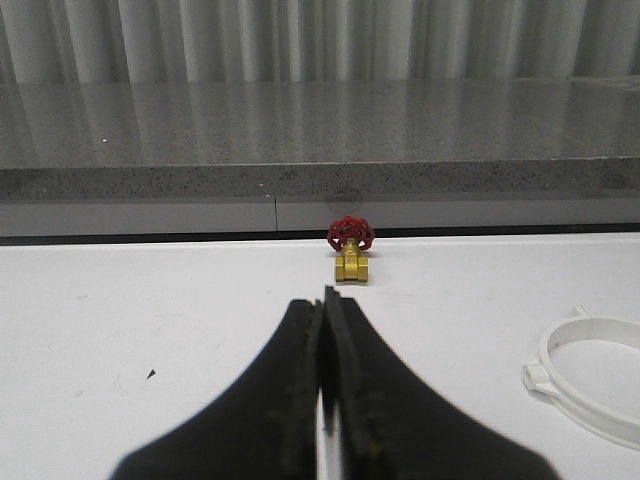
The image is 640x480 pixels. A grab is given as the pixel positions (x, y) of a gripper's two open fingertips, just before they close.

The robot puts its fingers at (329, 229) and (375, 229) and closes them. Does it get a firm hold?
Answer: No

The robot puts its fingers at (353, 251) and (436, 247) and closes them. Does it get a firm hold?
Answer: No

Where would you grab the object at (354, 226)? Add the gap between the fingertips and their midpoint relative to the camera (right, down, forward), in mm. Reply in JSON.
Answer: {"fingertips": [[310, 245], [391, 243]], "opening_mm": 90, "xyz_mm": [33, 29, 540]}

